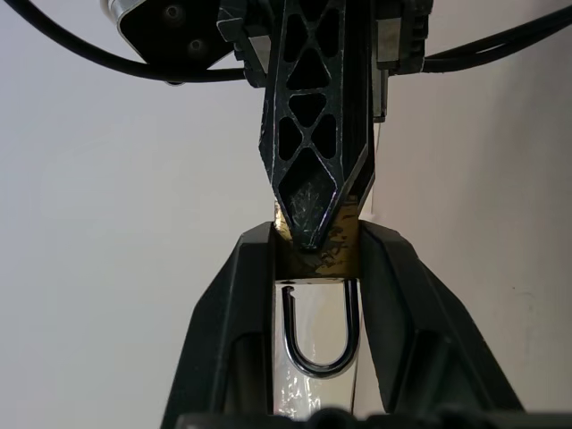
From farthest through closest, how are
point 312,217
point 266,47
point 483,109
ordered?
point 483,109 > point 266,47 > point 312,217

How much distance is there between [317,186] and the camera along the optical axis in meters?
0.083

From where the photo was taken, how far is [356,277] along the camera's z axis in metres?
0.087

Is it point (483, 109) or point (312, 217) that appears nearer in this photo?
point (312, 217)

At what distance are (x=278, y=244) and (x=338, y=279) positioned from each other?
0.017 metres

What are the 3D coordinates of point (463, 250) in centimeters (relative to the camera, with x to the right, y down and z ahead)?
(11.5, 2.3, 22.7)

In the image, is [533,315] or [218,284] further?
[533,315]

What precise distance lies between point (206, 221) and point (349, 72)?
22.26 inches

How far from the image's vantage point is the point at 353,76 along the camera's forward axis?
0.086m

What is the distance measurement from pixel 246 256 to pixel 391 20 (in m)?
0.077

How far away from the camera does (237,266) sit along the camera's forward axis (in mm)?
72

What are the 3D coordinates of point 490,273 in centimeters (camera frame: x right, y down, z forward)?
(11.6, 3.2, 19.8)

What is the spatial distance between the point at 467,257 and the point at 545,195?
0.060 meters

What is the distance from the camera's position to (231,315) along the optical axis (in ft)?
0.206

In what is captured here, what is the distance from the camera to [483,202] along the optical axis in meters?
0.222

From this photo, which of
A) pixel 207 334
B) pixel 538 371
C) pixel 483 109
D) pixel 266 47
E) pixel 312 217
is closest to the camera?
pixel 207 334

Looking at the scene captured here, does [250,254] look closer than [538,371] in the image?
Yes

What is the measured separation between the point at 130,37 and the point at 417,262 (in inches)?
5.30

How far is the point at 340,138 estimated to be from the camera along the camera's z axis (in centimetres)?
8.3

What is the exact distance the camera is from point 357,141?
0.086 metres

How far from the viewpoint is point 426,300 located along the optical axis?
0.065 metres

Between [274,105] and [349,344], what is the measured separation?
0.215ft

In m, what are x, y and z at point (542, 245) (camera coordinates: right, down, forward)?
(0.125, 0.014, 0.170)
